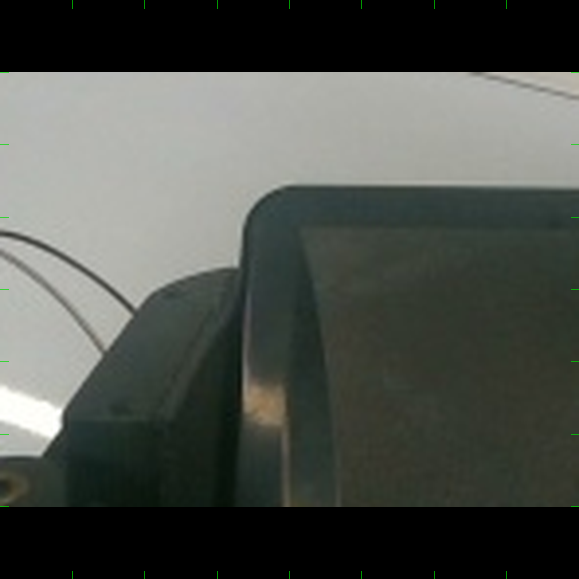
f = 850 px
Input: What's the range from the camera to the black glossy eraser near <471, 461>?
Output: 7.7 centimetres.
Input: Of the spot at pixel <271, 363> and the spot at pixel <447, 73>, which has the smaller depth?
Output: The spot at pixel <271, 363>.
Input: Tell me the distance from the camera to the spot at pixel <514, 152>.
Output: 18.1 centimetres.
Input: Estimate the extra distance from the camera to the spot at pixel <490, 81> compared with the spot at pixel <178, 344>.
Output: 10.7 centimetres.
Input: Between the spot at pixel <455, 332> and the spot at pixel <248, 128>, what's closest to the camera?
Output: The spot at pixel <455, 332>.
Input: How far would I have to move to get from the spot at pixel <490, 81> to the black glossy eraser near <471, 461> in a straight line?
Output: 13.5 centimetres.
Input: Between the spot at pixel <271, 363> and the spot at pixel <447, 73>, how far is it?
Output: 12.9 centimetres.
